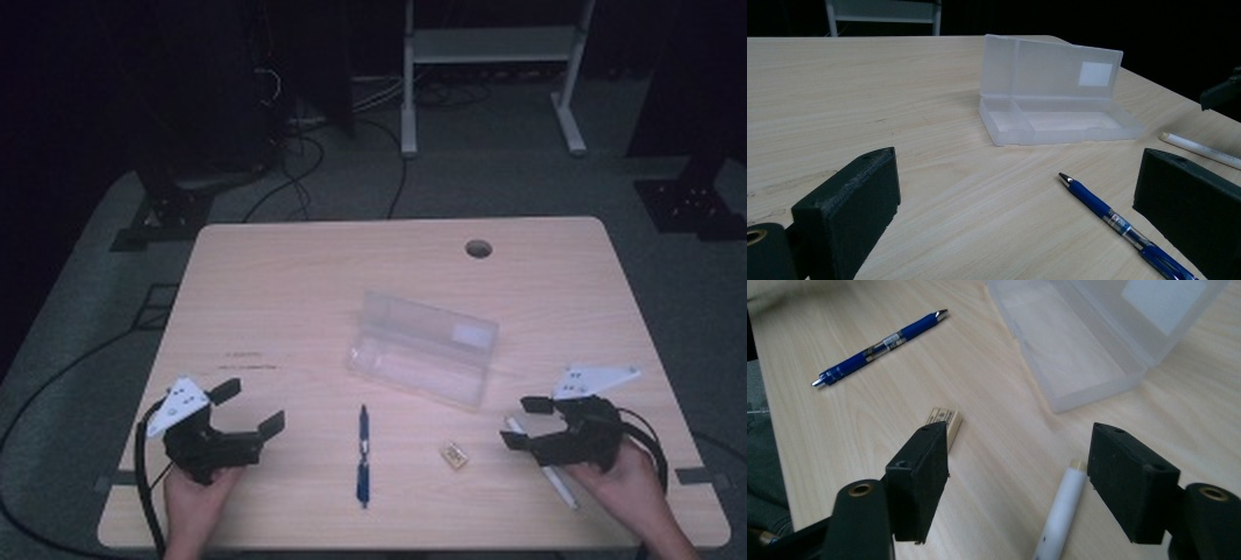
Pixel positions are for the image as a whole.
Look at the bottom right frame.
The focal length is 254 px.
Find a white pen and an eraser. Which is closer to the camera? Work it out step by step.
White pen: at (1061, 514), depth ≈ 13.9 cm
Eraser: at (945, 414), depth ≈ 18.6 cm
Comparison: 13.9 < 18.6
Closer: white pen
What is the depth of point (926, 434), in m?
0.09
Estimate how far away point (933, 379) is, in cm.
22.5
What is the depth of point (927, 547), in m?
0.15
